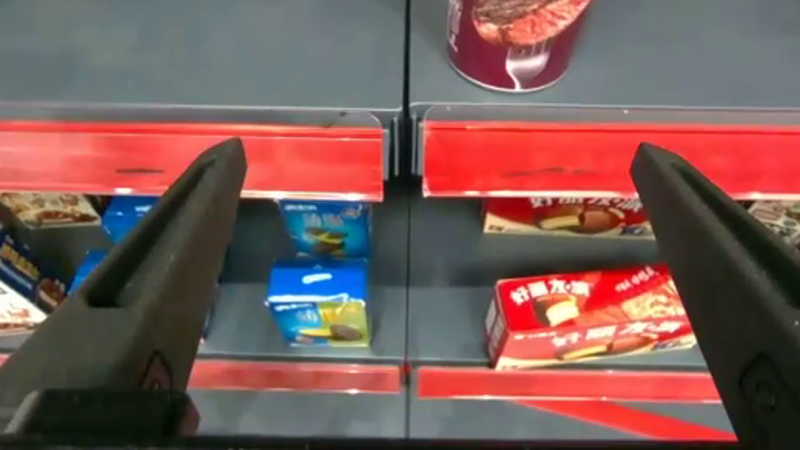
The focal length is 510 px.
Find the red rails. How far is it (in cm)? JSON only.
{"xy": [270, 159], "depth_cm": 24.5}
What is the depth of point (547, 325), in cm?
45.1
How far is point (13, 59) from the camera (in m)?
0.268
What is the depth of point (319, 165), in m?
0.246
